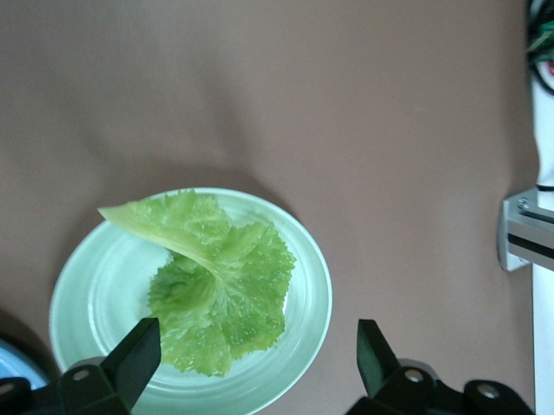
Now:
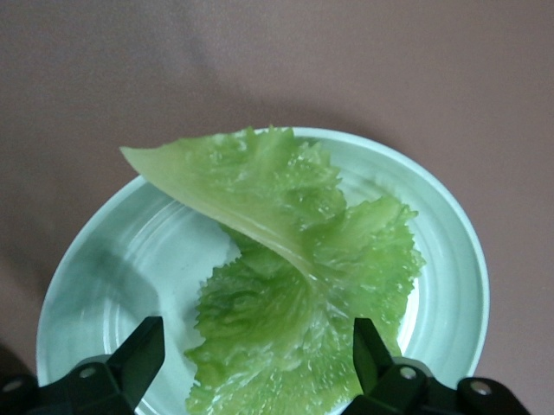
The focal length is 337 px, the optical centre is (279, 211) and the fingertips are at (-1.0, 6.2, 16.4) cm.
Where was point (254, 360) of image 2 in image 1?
[181, 321]
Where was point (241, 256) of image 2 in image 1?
[173, 260]
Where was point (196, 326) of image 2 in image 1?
[148, 305]
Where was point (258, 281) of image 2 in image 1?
[186, 275]
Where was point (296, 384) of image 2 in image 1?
[213, 338]
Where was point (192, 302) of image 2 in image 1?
[145, 290]
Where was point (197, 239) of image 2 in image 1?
[147, 251]
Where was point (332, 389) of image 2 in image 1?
[243, 344]
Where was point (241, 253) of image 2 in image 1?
[173, 259]
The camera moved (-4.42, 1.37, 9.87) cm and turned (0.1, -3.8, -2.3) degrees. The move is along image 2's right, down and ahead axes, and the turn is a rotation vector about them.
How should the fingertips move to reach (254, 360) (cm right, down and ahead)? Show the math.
Same point in image 1: (181, 321)
Lens distortion: small
Corrected for the turn = (181, 321) rotated by (-0.1, 3.8, 2.3) degrees = (201, 316)
Disparity in x = 201 - 254 = -53 px
Pixels from centre = 201 - 279 = -78 px
Depth = (focal length * move right - pixels from centre * move ahead) / disparity = (337 * (-4.42) - (-78) * 9.87) / (-53) = (-1489.54 - (-769.86)) / (-53) = -719.68 / (-53) = 13.6 cm
Right of the camera = (x - centre x) * depth / focal length = (254 - 279) * 13.6 / 337 = -1.0 cm
Down from the camera = (y - centre y) * depth / focal length = (360 - 211) * 13.6 / 337 = 6.0 cm
Offset = (right, down, depth) - fingertips = (-1.0, 6.0, 13.6) - (-1.0, 6.2, 16.4) = (0.0, -0.2, -2.8) cm
Would closing now pinch that exact spot? maybe
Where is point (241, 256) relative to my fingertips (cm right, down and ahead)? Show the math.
Same point in image 1: (173, 260)
Lens distortion: small
Corrected for the turn = (173, 260) rotated by (-0.1, 3.8, 2.3) degrees = (195, 256)
Disparity in x = 195 - 241 = -46 px
Pixels from centre = 195 - 279 = -84 px
Depth = (focal length * move right - pixels from centre * move ahead) / disparity = (337 * (-4.42) - (-84) * 9.87) / (-46) = (-1489.54 - (-829.08)) / (-46) = -660.46 / (-46) = 14.4 cm
Right of the camera = (x - centre x) * depth / focal length = (241 - 279) * 14.4 / 337 = -1.6 cm
Down from the camera = (y - centre y) * depth / focal length = (256 - 211) * 14.4 / 337 = 1.9 cm
Offset = (right, down, depth) - fingertips = (-1.6, 1.9, 14.4) - (-1.0, 6.2, 16.4) = (-0.6, -4.3, -2.0) cm
Would closing now pinch that exact spot? no
